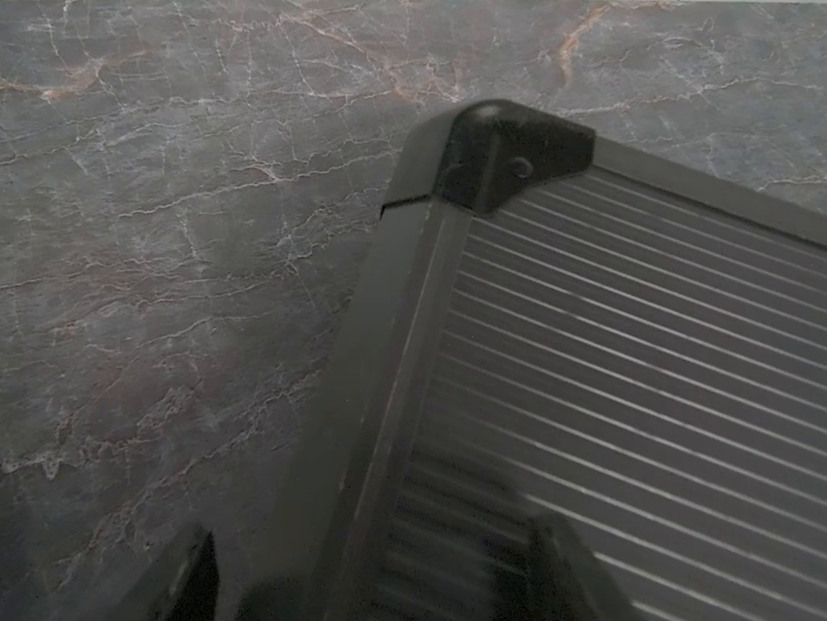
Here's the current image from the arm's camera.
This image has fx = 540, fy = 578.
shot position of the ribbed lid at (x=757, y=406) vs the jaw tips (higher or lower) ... higher
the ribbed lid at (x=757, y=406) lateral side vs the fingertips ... right
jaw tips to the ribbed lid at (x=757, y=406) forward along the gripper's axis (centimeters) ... 3
